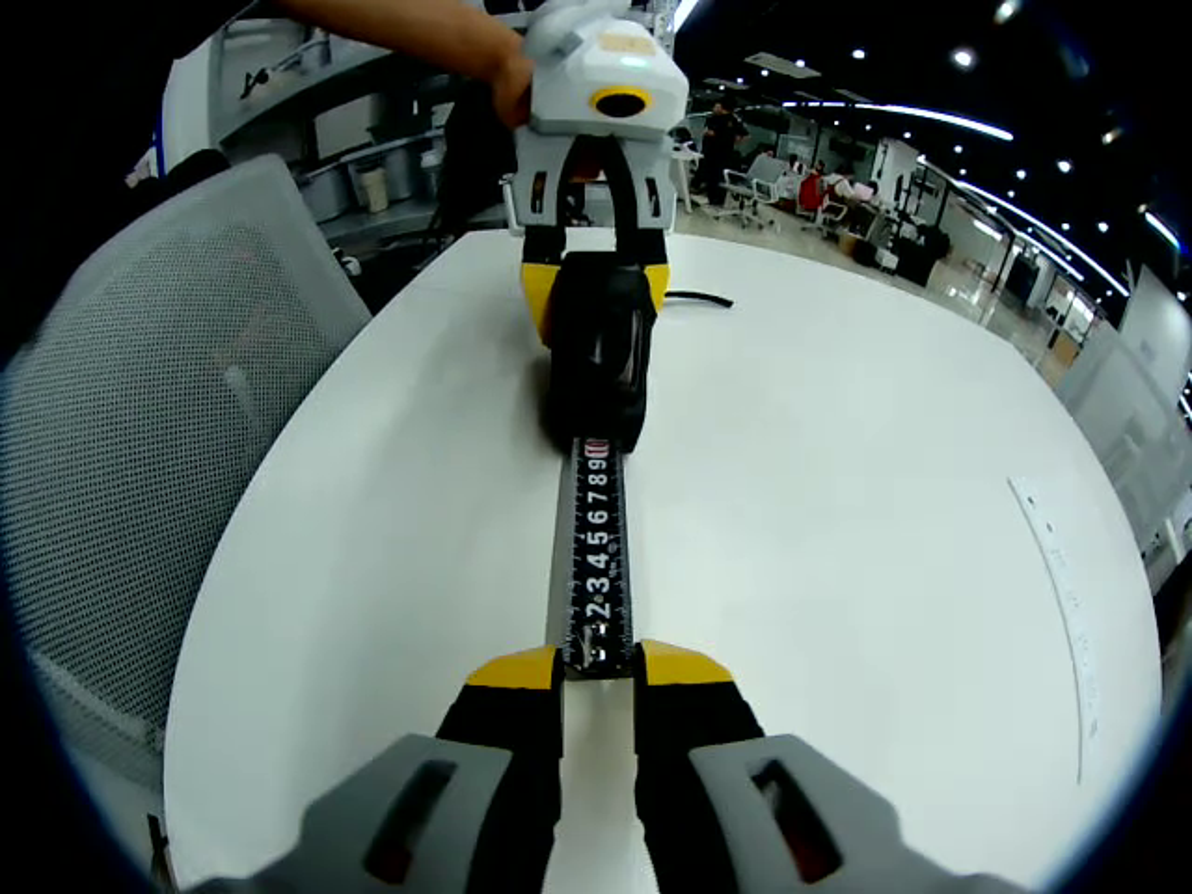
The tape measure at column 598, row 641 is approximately 2 cm in width.
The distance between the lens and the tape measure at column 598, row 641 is 12 cm.
